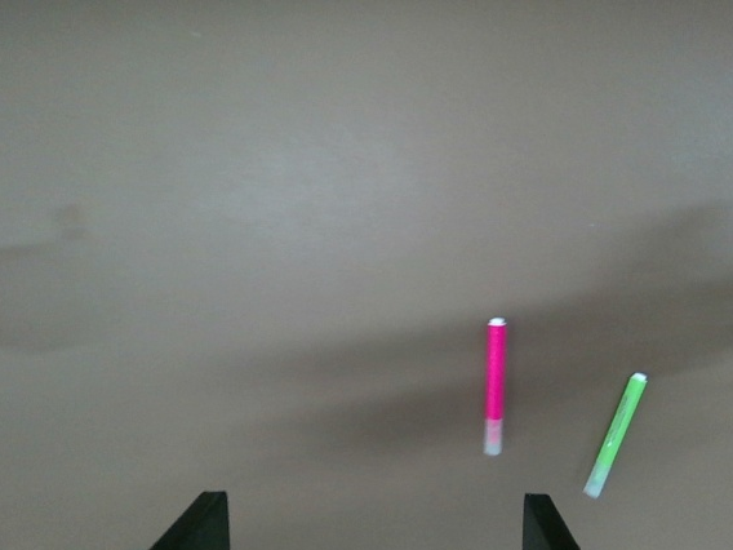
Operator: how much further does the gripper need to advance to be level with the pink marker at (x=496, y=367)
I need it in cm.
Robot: The pink marker at (x=496, y=367): 31.2 centimetres.
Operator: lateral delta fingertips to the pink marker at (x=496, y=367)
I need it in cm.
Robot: Should be 9.2 centimetres to the right.
